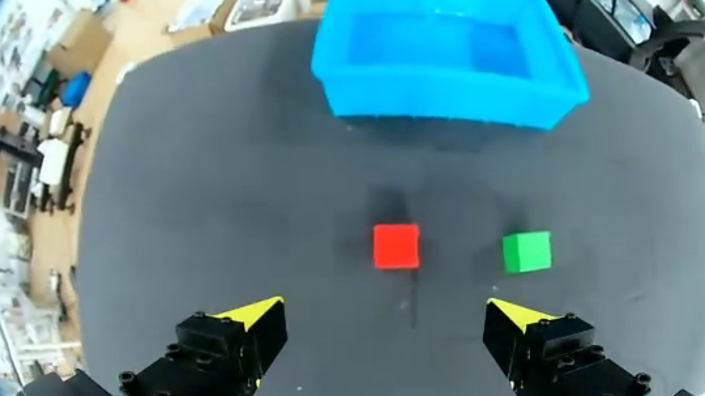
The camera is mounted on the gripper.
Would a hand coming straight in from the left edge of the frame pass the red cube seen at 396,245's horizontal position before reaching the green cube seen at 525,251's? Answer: yes
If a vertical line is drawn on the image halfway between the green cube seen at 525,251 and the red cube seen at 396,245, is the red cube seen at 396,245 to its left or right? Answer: left
